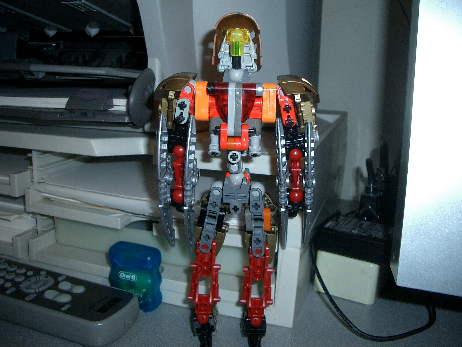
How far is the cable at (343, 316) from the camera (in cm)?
38.2
